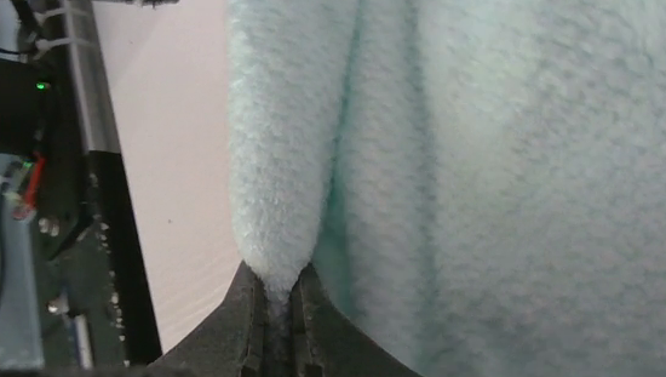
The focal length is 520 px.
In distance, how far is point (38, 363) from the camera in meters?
0.34

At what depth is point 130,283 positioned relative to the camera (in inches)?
10.89

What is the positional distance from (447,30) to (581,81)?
0.04 metres

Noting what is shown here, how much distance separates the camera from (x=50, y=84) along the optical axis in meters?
0.33

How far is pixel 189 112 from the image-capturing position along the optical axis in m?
0.24

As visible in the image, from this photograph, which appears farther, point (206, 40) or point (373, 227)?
point (206, 40)

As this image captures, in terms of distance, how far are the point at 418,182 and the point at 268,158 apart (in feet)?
0.13

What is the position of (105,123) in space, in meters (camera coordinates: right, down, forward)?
(-0.141, -0.041, 0.314)

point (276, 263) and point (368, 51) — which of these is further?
point (368, 51)

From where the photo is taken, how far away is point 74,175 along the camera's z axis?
307mm

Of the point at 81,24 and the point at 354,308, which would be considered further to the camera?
the point at 81,24

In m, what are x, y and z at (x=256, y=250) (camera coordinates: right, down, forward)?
(-0.019, 0.015, 0.124)

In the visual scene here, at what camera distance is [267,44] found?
0.435 ft

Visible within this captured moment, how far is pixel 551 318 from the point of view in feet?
0.39

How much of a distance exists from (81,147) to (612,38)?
0.940ft

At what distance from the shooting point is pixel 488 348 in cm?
12.6

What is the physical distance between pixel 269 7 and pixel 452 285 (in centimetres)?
8.4

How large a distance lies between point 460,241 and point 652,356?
0.04 metres

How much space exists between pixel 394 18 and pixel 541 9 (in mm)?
40

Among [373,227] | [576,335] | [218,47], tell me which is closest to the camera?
[576,335]

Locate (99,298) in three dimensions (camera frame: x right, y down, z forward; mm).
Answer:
(-134, 63, 287)

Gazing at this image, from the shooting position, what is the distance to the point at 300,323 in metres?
0.10

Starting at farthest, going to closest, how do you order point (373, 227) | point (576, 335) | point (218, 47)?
point (218, 47)
point (373, 227)
point (576, 335)
